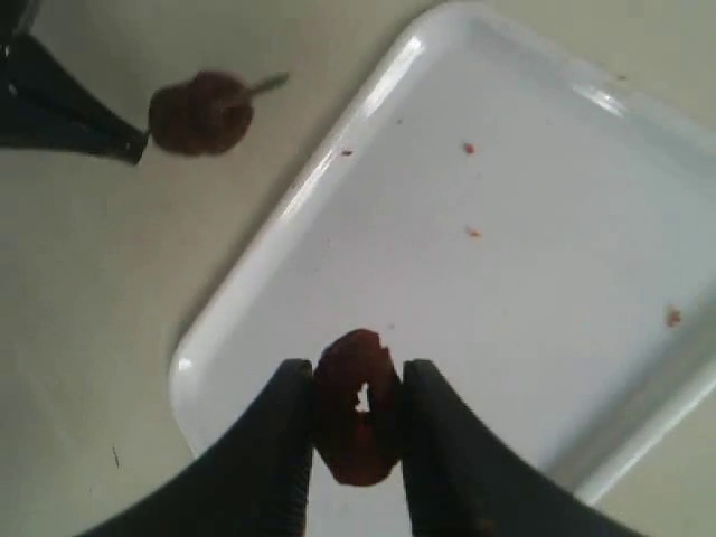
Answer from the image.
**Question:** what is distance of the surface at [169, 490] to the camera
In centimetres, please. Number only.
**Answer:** 7.0

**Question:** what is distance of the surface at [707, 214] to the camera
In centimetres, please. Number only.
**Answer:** 19.1

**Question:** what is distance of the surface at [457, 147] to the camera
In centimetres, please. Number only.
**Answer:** 24.5

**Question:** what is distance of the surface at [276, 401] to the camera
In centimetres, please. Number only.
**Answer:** 9.5

